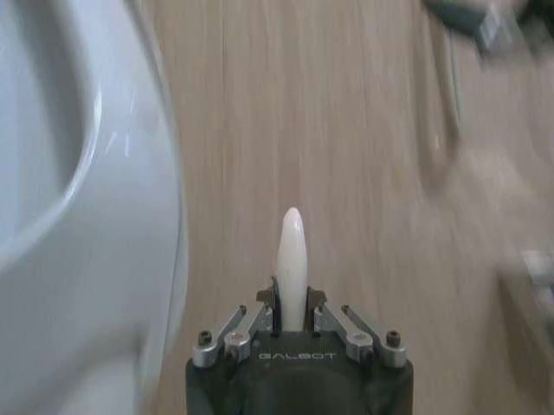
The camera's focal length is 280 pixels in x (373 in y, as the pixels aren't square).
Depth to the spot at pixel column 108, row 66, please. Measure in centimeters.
23.1 cm
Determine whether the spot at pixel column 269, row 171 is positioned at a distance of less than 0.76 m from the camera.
yes
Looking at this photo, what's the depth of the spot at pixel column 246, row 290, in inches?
22.0 in
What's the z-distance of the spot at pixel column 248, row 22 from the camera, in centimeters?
61.6 cm
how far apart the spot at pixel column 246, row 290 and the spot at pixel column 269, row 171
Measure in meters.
0.185 m
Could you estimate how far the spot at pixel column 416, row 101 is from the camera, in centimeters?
48.1 cm
